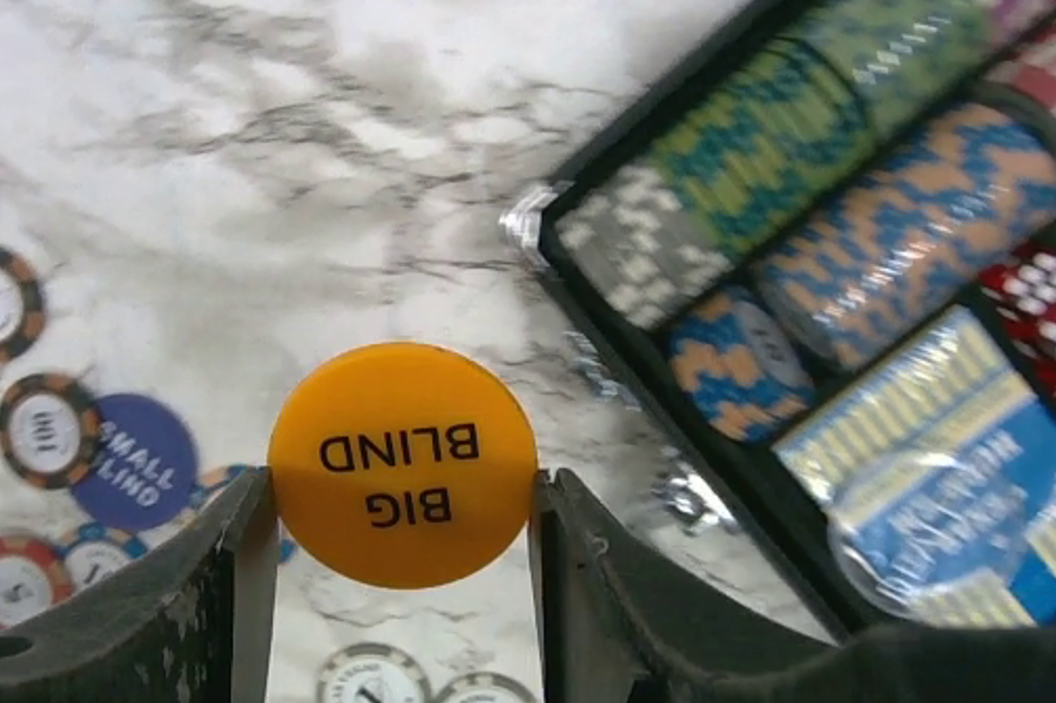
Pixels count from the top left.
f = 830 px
What's the depth of the orange-yellow disc in this frame?
1: 14.6 cm
2: 26.5 cm

1

gripper aperture needed for the orange-yellow disc?
1: 7.9 cm
2: 2.8 cm
3: 1.7 cm
4: 4.8 cm

4

